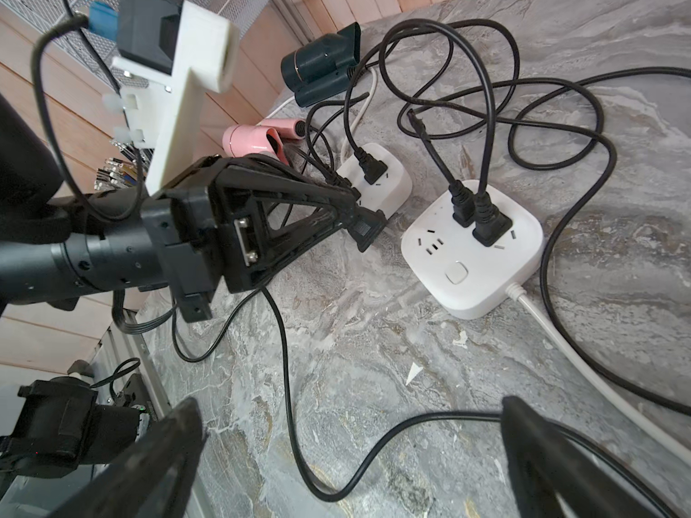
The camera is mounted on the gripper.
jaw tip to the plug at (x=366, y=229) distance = 13.2 cm
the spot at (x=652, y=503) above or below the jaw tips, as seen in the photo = below
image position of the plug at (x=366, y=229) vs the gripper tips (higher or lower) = higher
